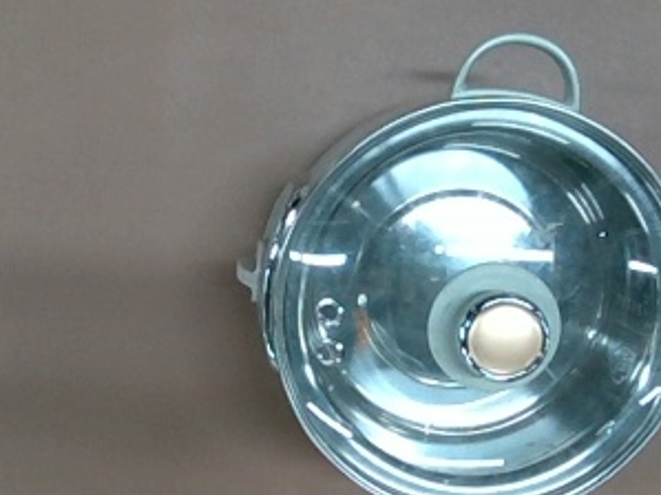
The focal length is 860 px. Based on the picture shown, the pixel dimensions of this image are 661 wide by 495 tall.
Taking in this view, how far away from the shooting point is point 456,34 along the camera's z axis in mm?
588

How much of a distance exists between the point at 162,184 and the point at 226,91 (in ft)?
0.253

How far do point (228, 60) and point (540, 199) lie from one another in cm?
22.8

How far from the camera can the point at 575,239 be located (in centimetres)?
56.1

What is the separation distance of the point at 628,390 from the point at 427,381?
125 millimetres

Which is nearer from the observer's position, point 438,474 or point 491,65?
point 438,474

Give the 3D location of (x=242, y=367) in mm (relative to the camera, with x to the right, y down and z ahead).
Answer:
(-63, 87, 609)

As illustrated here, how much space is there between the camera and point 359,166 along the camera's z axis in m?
0.488

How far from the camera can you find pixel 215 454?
61.5 cm

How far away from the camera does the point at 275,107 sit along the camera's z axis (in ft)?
1.941

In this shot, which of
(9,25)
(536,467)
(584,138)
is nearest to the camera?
(584,138)

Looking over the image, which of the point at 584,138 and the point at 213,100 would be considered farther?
the point at 213,100

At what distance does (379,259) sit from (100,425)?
23.6 centimetres

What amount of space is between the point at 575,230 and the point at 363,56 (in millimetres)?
183

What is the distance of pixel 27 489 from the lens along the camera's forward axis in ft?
2.021

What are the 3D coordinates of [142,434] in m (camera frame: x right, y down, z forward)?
(-0.136, 0.136, 0.613)

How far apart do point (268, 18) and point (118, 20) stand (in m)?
0.100

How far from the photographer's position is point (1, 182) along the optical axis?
595mm

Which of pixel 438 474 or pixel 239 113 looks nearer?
pixel 438 474

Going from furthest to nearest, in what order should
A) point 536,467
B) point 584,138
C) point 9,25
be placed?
point 9,25 → point 536,467 → point 584,138

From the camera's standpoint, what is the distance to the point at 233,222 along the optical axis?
23.58 inches

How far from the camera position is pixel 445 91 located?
1.942ft

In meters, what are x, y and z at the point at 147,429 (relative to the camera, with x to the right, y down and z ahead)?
(-0.133, 0.132, 0.613)
